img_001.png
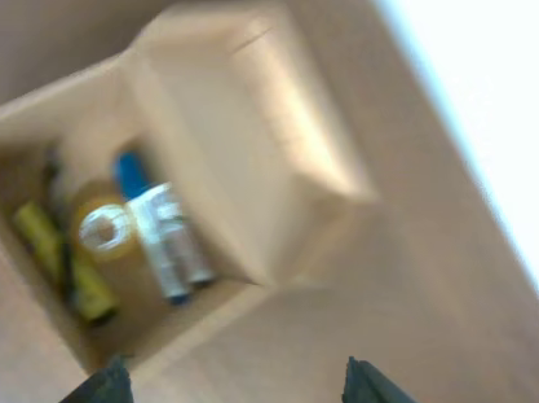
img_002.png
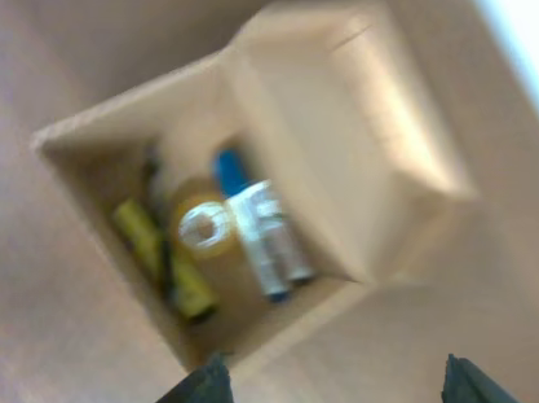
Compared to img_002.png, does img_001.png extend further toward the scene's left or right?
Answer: right
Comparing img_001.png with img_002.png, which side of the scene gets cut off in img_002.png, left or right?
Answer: right
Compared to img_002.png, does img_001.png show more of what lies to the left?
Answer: no
